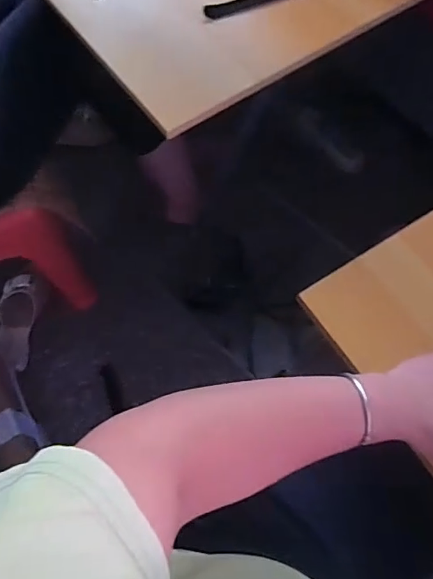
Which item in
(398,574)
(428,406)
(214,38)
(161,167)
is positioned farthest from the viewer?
(161,167)

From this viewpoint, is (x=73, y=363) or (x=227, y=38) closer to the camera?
(x=227, y=38)

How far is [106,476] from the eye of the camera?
0.626 feet

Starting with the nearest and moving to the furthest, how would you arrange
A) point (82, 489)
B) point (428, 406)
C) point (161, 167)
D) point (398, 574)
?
point (82, 489) → point (428, 406) → point (398, 574) → point (161, 167)

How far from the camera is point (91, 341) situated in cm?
93.1

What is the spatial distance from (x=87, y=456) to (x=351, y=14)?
2.013 ft

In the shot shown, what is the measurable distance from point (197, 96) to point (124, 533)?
447 millimetres

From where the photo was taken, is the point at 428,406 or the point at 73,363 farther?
the point at 73,363

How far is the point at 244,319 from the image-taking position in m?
0.97

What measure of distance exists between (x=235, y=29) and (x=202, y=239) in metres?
0.41

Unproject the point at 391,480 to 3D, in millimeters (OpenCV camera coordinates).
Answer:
(189, 207, 534)

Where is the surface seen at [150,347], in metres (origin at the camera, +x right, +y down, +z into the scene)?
(-0.129, 0.111, 0.922)

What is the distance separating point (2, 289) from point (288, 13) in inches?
27.46

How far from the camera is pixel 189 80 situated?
1.720 ft

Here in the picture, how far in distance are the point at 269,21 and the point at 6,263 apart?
2.122 feet

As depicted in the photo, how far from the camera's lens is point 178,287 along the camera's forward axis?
90.5 cm

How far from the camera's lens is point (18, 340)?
0.91m

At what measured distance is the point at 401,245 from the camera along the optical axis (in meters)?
0.47

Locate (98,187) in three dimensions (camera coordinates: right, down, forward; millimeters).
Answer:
(-215, -184, 849)

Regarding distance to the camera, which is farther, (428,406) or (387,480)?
(387,480)

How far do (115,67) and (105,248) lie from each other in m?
0.41

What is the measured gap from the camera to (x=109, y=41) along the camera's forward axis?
55.3 cm

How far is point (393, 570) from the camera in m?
0.51
